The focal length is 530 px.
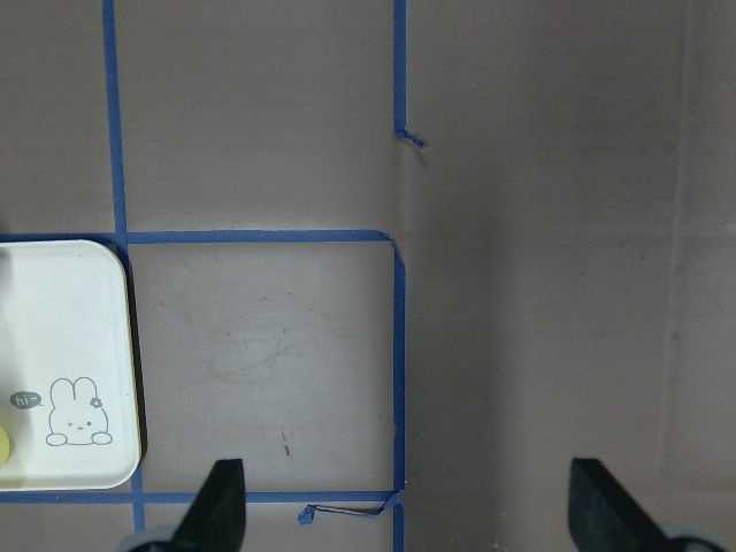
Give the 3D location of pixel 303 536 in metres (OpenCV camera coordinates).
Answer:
(-0.063, 0.240, 0.496)

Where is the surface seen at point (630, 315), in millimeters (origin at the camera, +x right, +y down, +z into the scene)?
(229, 33, 471)

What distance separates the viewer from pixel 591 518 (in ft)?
0.43

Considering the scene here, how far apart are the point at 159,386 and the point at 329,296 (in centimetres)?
17.4

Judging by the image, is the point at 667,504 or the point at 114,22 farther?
the point at 667,504

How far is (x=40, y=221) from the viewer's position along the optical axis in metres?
0.46

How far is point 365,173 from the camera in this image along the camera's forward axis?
454mm

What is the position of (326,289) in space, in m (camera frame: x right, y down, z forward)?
(-0.039, 0.010, 0.467)

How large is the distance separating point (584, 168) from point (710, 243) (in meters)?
0.13

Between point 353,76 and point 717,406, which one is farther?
point 717,406

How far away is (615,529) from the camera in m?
0.12

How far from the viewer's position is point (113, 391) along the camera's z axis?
47.7 cm

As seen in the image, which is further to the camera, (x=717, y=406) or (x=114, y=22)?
(x=717, y=406)

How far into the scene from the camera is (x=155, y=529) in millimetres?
495

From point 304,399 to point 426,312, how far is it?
135 mm

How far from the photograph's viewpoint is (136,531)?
0.49 metres

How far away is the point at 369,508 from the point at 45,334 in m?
0.33

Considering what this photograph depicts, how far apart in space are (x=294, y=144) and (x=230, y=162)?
57 mm

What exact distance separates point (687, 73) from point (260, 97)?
357mm

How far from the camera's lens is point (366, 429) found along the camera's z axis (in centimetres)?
48.3

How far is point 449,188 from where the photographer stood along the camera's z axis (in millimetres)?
456
